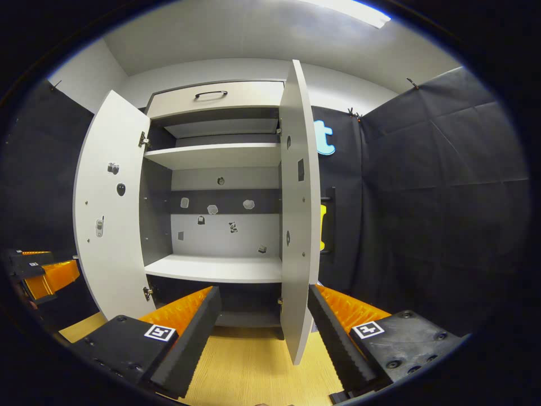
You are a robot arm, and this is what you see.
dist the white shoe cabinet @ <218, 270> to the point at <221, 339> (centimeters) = 32
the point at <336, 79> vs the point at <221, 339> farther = point at <336, 79>
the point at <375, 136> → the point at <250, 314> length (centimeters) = 142
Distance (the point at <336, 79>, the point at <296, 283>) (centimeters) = 186
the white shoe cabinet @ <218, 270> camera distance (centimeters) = 54
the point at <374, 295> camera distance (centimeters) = 95
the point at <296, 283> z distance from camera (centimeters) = 31
